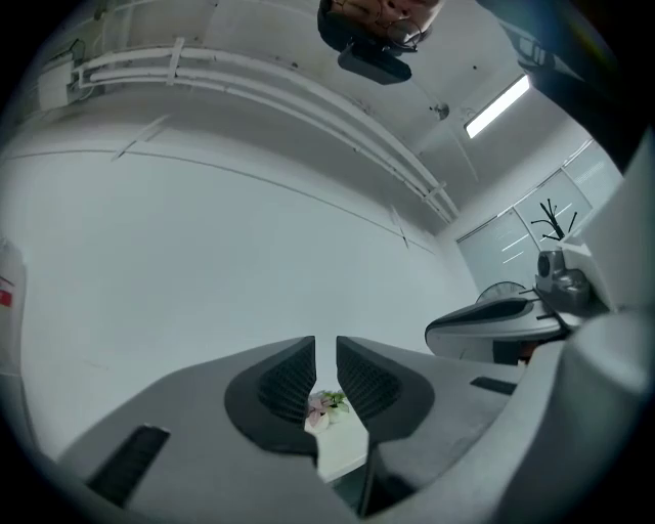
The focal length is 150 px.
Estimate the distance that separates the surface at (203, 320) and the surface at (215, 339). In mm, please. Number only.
78
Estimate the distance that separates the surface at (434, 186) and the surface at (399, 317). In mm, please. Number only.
1869
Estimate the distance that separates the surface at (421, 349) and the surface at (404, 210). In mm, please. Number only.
2083
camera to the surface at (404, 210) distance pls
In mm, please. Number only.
2290
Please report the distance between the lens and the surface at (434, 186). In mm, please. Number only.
1732
